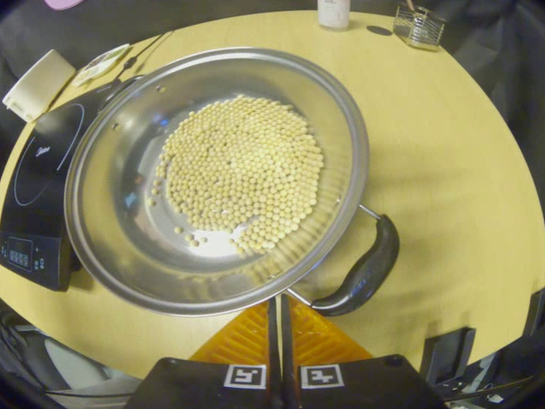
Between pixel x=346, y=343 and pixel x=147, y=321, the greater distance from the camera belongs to pixel x=147, y=321.
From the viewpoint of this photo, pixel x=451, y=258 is 0.186 m away.
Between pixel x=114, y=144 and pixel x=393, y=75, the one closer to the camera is pixel x=114, y=144.
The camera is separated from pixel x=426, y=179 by 0.221 m.
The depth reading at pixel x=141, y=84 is 0.210 m.
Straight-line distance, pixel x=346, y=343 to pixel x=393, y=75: 0.390 m.
